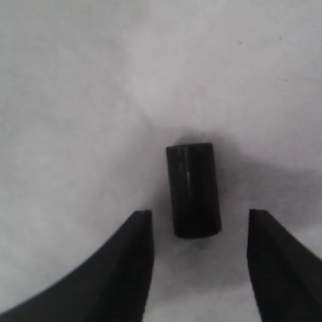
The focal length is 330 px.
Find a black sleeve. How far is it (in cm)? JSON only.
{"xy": [193, 190], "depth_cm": 11.1}
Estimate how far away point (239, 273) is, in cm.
12.9
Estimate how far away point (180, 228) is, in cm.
11.4
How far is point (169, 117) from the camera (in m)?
0.126
